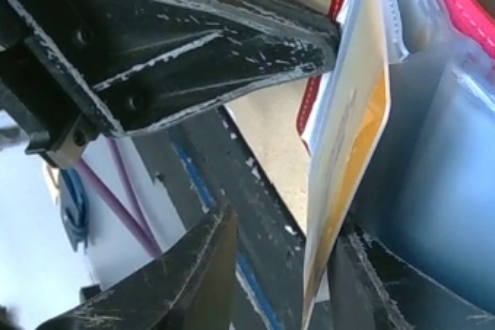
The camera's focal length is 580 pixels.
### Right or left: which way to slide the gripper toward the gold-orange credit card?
Right

